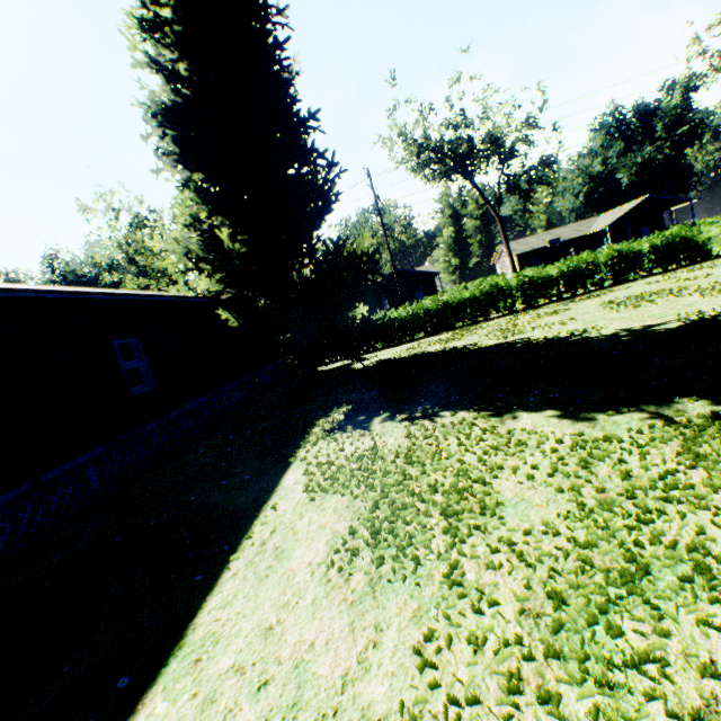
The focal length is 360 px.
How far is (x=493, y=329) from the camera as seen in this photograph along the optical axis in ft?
55.8

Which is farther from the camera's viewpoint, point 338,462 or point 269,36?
point 269,36

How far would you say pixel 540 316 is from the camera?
54.4 ft

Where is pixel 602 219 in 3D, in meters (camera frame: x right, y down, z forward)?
(34.63, -20.26, 51.66)

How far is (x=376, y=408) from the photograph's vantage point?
9.08 m

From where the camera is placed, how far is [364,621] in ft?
9.78

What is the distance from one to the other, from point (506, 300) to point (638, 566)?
812 inches

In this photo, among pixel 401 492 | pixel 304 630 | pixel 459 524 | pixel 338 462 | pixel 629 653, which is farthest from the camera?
pixel 338 462

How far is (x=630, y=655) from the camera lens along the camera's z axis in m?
2.15

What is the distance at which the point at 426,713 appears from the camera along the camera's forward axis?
2.20 meters

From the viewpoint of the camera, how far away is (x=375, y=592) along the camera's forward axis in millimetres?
3256

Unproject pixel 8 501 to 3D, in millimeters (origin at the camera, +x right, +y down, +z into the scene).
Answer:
(-6393, 2568, 6547)

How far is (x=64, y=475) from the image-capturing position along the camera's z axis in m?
7.67

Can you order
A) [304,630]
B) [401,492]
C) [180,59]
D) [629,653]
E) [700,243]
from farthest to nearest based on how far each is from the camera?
[700,243]
[180,59]
[401,492]
[304,630]
[629,653]

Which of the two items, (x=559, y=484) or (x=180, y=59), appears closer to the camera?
(x=559, y=484)

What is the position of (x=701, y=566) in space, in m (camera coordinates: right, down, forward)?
(2.42, 1.46, 2.56)

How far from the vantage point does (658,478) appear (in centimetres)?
364

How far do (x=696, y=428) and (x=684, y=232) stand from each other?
23.0 meters

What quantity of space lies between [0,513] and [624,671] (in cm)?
907

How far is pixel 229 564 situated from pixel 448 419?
4.45 meters

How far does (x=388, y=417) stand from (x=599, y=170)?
75.8 m

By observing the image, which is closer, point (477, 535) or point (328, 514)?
point (477, 535)

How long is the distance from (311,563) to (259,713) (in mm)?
1446
